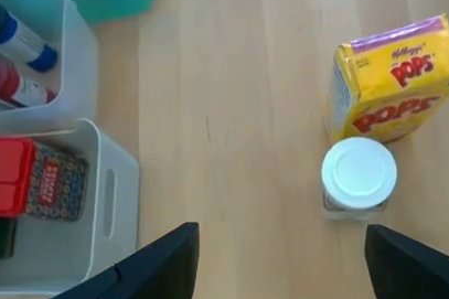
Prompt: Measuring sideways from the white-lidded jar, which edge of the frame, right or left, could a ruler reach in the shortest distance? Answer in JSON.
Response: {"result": "right"}

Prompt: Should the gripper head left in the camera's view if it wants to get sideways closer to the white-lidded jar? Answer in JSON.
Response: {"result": "no"}

